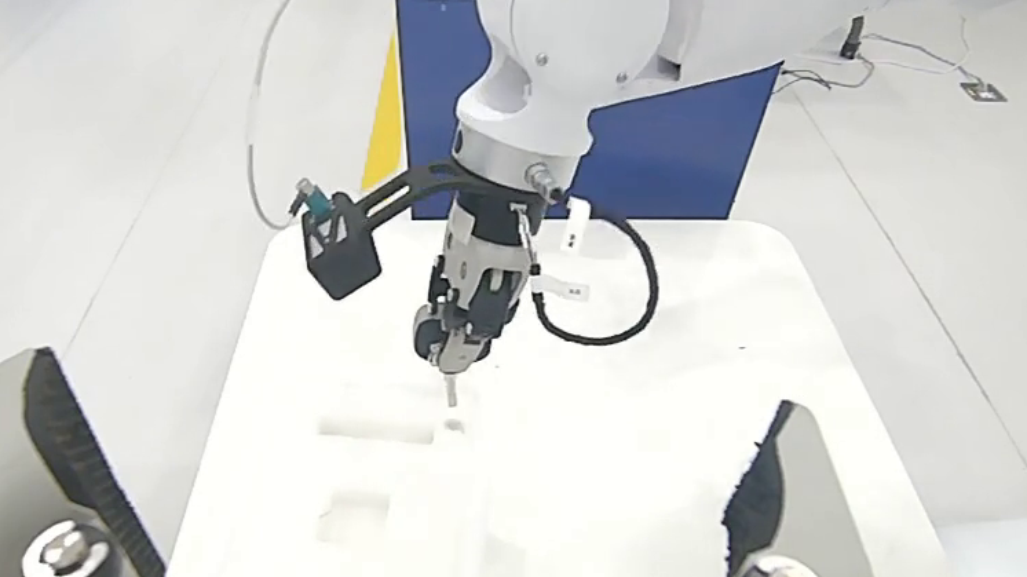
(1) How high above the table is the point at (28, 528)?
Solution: It's 39.3cm up.
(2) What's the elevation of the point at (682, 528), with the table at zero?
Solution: Its height is 0.0cm.
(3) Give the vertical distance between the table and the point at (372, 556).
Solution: Its height is 2.8cm.
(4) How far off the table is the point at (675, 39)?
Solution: Its height is 33.5cm.
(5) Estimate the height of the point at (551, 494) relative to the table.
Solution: Its height is 0.0cm.
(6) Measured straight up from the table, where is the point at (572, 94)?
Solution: Its height is 31.3cm.
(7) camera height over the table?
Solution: It's 46.7cm up.
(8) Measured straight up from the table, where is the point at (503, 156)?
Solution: It's 27.7cm up.
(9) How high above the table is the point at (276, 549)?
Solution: Its height is 2.9cm.
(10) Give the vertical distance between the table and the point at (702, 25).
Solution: Its height is 34.3cm.
